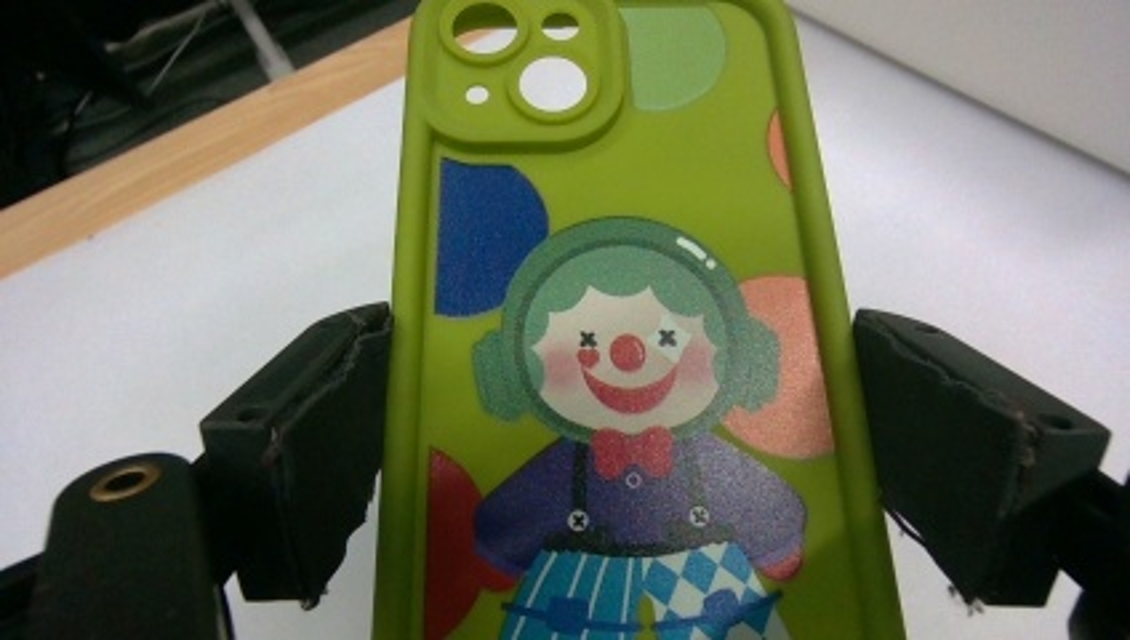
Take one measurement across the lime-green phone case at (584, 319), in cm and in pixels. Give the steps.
Actual size ≈ 6.6 cm
Edges: (398, 319), (846, 319)
Size in the image = 846 - 398 = 448 px
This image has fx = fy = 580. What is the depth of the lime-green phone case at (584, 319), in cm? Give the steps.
Depth = focal length * actual size / size in the image = 580 * 6.6 / 448 = 8.5 cm
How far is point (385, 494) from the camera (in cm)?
7.9
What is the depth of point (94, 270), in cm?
28.0
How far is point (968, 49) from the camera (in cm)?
25.0
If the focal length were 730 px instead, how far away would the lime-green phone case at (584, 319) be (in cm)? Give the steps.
Depth = focal length * actual size / size in the image = 730 * 6.6 / 448 = 10.8 cm
